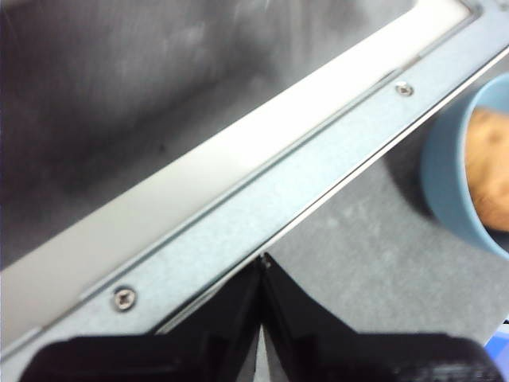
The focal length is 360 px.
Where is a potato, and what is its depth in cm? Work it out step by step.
Location: (487, 150)
Edges: (487, 108), (487, 226)
Size in the image = 226 − 108 = 118 px
Actual size ≈ 8.0 cm
Distance from the camera = focal length × actual size ÷ size in the image = 360 × 8.0 ÷ 118 = 24.4 cm
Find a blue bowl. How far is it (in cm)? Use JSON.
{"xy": [442, 159], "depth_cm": 23.2}
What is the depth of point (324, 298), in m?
0.243
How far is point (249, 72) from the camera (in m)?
0.239
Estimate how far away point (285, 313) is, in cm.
8.6
